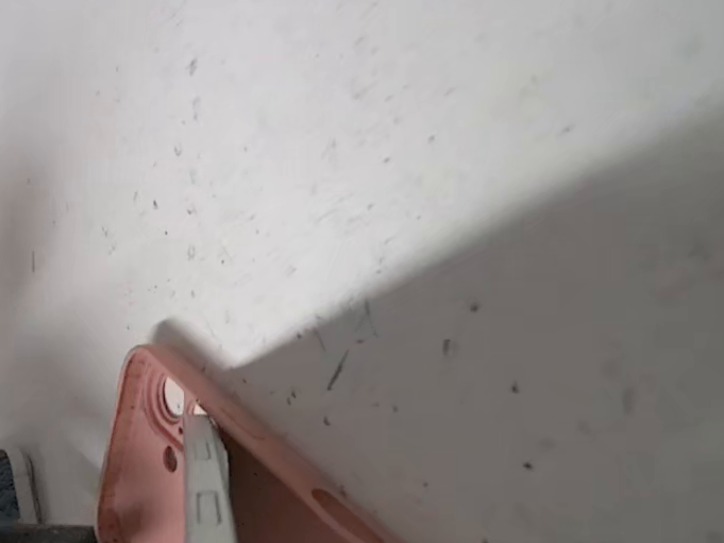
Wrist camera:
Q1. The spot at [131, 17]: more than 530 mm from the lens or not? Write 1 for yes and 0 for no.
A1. 0

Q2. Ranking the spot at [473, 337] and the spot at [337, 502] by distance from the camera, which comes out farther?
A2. The spot at [337, 502]

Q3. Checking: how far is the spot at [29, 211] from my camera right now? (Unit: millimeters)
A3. About 295 mm

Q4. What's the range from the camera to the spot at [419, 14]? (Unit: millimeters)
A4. About 153 mm

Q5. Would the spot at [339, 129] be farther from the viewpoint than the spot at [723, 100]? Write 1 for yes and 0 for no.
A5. 1

